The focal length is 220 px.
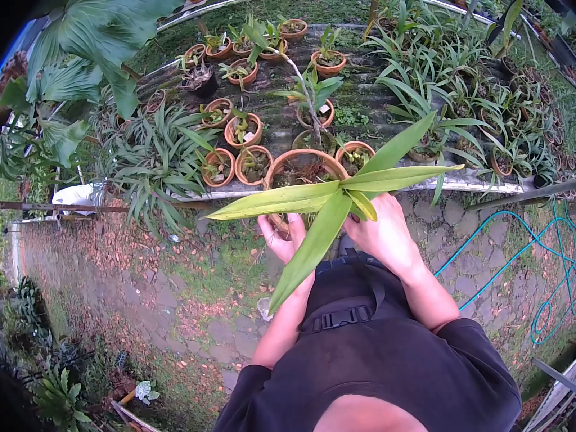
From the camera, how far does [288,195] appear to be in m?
0.184

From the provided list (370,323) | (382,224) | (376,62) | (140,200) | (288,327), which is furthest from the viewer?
(376,62)

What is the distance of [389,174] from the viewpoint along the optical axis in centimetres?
19.6

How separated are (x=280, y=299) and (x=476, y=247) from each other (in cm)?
162.5

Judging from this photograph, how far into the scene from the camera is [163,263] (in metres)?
1.519

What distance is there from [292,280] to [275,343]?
0.279m

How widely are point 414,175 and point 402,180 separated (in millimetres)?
14

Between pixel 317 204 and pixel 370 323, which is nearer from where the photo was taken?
pixel 317 204

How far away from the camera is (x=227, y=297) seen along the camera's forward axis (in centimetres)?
144.4

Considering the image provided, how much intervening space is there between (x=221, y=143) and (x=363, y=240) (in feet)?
2.755

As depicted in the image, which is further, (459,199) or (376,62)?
(459,199)

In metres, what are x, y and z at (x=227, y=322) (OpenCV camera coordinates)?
(-0.450, 0.756, 1.422)

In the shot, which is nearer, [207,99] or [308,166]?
[308,166]

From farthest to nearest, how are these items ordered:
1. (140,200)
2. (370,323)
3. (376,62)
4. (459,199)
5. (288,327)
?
(459,199)
(376,62)
(140,200)
(288,327)
(370,323)

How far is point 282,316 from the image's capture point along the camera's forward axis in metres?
0.364

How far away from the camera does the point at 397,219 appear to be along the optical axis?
0.880 ft

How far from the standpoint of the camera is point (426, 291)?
0.876 ft

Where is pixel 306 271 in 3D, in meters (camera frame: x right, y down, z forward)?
(0.014, 0.042, 0.164)

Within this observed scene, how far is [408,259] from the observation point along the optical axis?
25.7 cm

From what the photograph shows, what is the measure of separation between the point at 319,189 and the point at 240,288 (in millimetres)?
1396

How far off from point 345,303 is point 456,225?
51.57 inches

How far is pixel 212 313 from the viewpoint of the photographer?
143.9 cm

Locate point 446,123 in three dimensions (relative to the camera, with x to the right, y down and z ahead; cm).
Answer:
(50.1, -30.4, 53.1)
